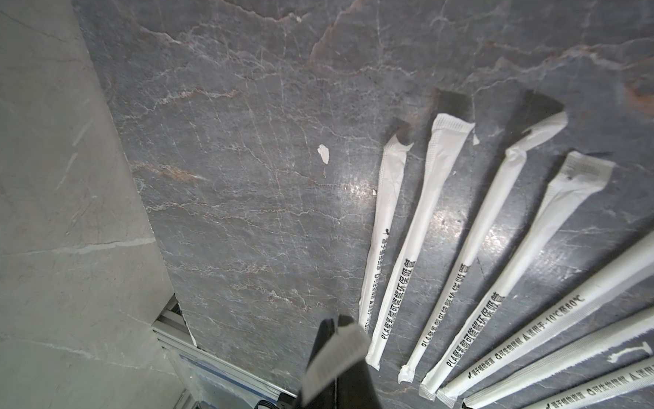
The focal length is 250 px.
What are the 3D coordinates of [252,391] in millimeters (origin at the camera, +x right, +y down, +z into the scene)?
(-117, 277, 410)

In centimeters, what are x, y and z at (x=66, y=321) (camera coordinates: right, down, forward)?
(-27.1, 11.4, 27.5)

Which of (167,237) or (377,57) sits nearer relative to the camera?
(377,57)

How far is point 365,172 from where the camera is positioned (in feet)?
0.422

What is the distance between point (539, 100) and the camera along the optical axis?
8.7cm

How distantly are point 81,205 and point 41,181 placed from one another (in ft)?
0.127

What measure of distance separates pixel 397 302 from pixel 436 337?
47mm

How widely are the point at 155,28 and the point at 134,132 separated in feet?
0.242

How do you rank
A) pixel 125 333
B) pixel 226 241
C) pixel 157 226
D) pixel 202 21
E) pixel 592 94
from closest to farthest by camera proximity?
pixel 592 94 < pixel 202 21 < pixel 226 241 < pixel 157 226 < pixel 125 333

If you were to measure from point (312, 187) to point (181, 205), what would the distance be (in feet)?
0.387

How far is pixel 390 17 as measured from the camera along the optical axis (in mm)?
88

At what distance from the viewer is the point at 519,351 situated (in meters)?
0.157

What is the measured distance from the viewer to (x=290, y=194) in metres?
0.154

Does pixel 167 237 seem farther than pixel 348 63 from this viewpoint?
Yes

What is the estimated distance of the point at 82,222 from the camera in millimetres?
251

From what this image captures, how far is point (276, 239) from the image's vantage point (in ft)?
0.603

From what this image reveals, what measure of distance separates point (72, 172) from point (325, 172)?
24.3 cm

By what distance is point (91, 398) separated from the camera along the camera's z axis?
342mm

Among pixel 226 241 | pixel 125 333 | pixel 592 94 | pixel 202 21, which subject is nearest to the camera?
pixel 592 94

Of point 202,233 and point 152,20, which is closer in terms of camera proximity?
point 152,20

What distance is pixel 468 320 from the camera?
162mm

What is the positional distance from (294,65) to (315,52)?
11 mm

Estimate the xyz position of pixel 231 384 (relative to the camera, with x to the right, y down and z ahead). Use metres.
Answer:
(-0.154, 0.272, 0.420)
